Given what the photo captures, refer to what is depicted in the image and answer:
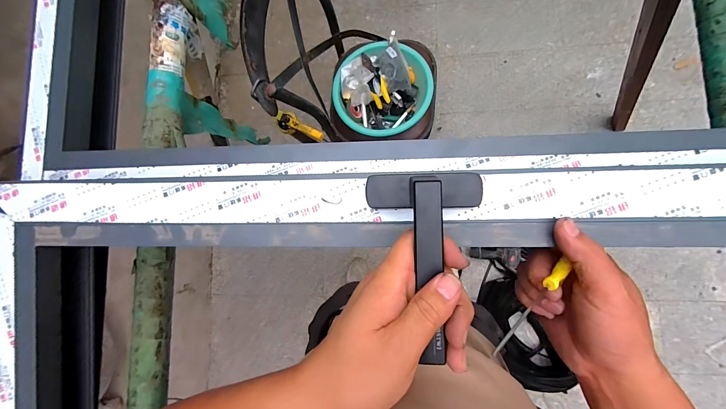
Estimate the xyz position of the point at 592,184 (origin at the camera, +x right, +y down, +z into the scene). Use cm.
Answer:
(19.9, -1.7, 26.6)

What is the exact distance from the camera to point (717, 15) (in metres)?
0.40

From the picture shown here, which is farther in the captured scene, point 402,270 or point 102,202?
point 102,202

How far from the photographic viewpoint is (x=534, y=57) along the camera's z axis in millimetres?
1491

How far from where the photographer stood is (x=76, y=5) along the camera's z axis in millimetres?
427

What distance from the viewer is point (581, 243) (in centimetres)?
24.9

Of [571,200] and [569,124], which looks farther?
[569,124]

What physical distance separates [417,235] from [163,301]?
1.398 ft

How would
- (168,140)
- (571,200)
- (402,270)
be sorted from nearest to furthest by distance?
(402,270), (571,200), (168,140)

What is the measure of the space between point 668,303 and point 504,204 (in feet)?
5.47

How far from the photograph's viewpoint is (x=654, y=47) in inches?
29.84

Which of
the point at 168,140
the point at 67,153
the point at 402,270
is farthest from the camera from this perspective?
the point at 168,140

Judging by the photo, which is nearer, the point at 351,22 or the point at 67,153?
the point at 67,153

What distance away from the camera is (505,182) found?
275 millimetres

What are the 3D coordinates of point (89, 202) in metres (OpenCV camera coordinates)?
(-0.287, -0.002, 0.322)

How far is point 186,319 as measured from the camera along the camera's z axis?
1.51m

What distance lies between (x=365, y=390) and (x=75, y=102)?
0.51 m

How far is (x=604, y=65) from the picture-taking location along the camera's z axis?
1460 mm

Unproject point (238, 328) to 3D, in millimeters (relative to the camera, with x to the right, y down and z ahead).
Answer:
(-620, 615, 1524)

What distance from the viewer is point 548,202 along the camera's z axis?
0.889ft

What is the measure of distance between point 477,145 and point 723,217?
0.670 ft

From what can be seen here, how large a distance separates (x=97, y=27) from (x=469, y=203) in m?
0.58

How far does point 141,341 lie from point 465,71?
160.7 centimetres
